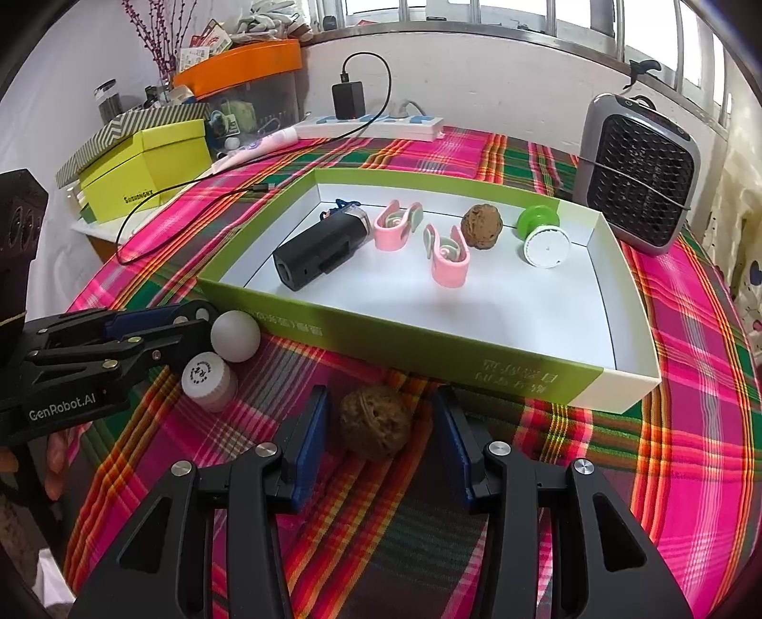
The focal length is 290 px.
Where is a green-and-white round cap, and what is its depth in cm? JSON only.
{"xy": [543, 241], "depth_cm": 15.9}
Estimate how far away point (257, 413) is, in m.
0.129
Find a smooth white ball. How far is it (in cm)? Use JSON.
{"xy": [236, 336], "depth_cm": 12.9}
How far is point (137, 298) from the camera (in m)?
0.196
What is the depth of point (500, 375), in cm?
11.4
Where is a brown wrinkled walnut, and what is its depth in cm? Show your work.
Position in the image: (375, 423)
Edges: (339, 426), (412, 419)
Apparent size = √((412 - 339)² + (426 - 419)²) = 73 px
Real size ≈ 2.9 cm
Depth = focal length × real size / apparent size = 290 × 2.9 / 73 = 11.5 cm
